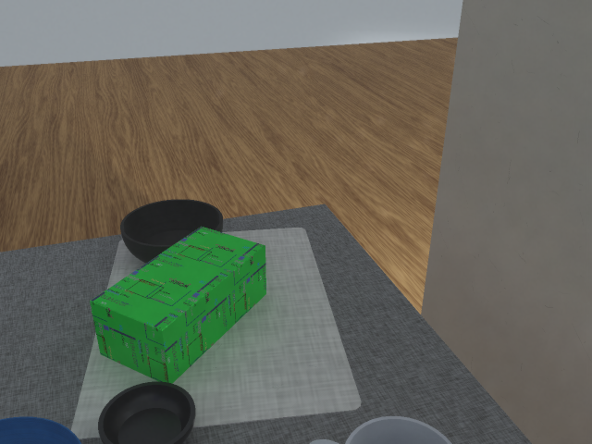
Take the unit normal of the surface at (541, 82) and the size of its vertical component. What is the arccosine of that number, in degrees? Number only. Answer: 90
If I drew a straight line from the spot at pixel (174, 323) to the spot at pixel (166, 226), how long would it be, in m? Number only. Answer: 0.333
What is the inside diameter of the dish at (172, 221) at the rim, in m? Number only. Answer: 0.138
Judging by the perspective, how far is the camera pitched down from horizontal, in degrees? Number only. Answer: 28
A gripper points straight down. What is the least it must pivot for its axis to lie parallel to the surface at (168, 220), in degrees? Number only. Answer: 29
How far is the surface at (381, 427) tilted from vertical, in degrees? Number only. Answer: 0
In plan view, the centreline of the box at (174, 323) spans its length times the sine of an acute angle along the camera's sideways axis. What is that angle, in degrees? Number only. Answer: 29
